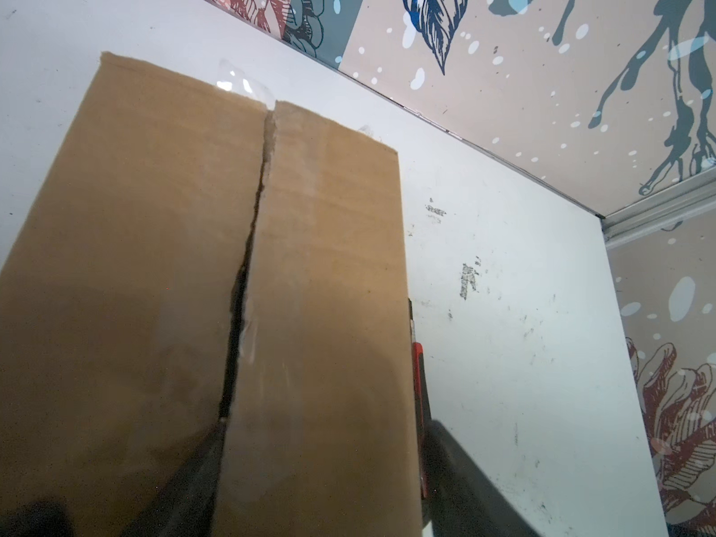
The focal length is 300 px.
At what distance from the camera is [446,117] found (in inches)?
19.33

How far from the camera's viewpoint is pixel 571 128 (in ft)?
1.589

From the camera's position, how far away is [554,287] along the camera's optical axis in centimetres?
45.0

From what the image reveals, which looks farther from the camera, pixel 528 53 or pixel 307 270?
pixel 528 53

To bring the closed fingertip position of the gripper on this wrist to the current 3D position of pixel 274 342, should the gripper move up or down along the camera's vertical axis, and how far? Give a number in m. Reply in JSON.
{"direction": "up", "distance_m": 0.027}

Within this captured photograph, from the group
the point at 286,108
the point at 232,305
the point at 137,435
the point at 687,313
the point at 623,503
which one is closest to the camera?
the point at 137,435

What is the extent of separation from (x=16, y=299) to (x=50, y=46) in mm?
341

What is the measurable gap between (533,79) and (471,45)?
99mm

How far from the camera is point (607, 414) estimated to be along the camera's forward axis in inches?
16.03

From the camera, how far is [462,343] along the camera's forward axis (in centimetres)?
34.6

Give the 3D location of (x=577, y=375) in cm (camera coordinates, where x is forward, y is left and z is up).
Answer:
(40.8, -27.2, -12.6)

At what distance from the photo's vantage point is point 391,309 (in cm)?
12.0

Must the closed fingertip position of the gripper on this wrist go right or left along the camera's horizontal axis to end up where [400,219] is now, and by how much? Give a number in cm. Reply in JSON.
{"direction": "right", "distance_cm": 2.8}

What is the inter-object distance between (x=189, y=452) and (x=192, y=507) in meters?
0.015

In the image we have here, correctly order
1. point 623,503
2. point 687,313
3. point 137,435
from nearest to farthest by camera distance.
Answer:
point 137,435 < point 623,503 < point 687,313

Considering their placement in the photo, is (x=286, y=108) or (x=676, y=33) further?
(x=676, y=33)

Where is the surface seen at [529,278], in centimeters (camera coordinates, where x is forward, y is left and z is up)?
(43.5, -23.0, -1.2)

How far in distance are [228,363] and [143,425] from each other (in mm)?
25

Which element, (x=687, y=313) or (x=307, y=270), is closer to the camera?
(x=307, y=270)

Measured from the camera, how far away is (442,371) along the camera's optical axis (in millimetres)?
322

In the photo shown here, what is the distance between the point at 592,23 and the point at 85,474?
560 millimetres

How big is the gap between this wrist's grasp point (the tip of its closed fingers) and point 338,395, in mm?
12

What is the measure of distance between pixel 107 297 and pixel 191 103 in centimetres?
7.5

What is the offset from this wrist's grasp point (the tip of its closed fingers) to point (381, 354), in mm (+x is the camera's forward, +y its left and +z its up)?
(17, -18, 20)

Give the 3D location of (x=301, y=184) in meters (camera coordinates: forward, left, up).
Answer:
(0.116, 0.023, 0.031)

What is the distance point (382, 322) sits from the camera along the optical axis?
116 mm

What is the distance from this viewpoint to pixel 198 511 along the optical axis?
0.069 meters
